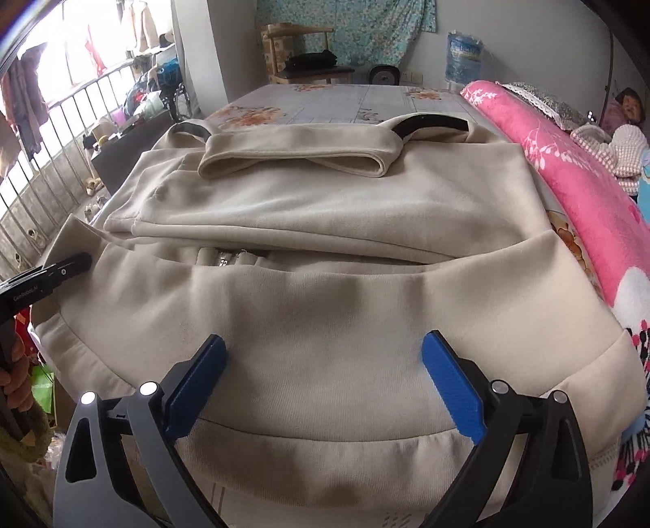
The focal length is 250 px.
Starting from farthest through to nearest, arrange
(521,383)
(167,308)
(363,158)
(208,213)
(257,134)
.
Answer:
(257,134), (363,158), (208,213), (167,308), (521,383)

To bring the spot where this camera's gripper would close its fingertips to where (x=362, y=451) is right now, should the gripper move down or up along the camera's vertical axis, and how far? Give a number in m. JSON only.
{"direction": "down", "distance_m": 0.045}

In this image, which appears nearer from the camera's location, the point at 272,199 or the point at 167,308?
the point at 167,308

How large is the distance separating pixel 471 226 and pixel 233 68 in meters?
1.925

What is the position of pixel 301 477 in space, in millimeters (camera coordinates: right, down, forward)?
(-9, 90, 79)

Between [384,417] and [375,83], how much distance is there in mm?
1842

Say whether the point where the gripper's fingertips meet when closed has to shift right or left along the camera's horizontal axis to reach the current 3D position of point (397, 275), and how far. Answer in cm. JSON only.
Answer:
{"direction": "right", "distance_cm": 4.1}

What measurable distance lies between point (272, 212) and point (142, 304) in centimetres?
11.1

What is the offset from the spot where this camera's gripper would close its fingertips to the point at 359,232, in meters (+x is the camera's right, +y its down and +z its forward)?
(0.020, -0.057, 0.011)

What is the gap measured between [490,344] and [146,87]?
233.4cm

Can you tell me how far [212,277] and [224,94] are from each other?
1.822m

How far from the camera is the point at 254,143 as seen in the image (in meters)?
0.222

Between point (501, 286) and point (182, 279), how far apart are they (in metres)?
0.194

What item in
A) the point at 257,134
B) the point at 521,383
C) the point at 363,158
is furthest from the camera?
the point at 257,134

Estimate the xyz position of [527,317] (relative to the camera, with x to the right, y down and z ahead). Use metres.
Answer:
(0.114, 0.027, 0.103)

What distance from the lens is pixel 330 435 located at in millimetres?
93

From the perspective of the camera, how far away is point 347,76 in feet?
3.640

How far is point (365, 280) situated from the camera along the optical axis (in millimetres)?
134

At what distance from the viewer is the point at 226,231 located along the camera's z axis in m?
0.152

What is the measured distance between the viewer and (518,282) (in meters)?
0.115

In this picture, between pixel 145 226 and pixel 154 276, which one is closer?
pixel 154 276

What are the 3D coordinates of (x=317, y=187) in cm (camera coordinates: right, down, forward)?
(-0.4, -6.5, 19.2)

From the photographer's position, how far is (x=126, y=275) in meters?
0.147

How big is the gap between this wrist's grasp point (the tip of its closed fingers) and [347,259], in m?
0.047

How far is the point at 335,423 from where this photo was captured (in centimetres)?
9.6

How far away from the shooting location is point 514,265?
0.117m

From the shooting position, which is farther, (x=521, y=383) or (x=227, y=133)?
(x=227, y=133)
